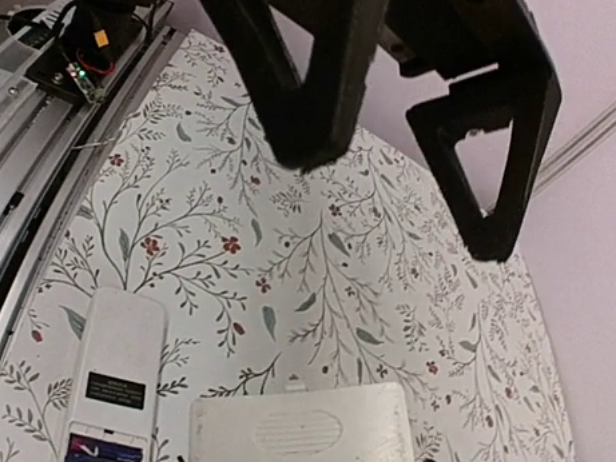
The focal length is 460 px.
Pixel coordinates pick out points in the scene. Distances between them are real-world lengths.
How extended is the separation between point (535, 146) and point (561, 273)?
69.4cm

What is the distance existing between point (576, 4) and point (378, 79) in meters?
0.360

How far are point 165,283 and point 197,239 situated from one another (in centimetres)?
5.7

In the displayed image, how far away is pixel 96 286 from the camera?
299 millimetres

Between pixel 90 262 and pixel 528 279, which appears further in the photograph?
pixel 528 279

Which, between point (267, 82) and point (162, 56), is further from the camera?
point (162, 56)

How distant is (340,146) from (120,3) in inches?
16.12

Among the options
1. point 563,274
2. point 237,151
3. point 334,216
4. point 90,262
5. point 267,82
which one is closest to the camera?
point 267,82

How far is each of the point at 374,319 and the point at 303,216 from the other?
0.131 metres

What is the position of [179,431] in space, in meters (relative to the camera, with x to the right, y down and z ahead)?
(-0.084, 0.132, 0.272)

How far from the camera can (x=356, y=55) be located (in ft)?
0.258

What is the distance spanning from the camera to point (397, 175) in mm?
678

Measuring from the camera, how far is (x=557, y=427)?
21.64 inches

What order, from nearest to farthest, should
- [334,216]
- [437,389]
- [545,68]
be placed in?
1. [545,68]
2. [437,389]
3. [334,216]

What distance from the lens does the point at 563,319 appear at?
0.683 meters

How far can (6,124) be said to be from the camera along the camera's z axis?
0.323 metres

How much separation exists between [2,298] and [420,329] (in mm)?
409

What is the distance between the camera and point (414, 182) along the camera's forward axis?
70.6 cm

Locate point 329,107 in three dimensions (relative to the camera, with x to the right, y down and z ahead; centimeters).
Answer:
(0.4, -2.2, 8.0)

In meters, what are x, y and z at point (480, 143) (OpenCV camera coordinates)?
(0.320, -0.164, 0.799)

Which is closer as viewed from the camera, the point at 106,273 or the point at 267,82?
the point at 267,82

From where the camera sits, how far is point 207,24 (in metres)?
0.622

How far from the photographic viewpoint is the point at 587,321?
642mm
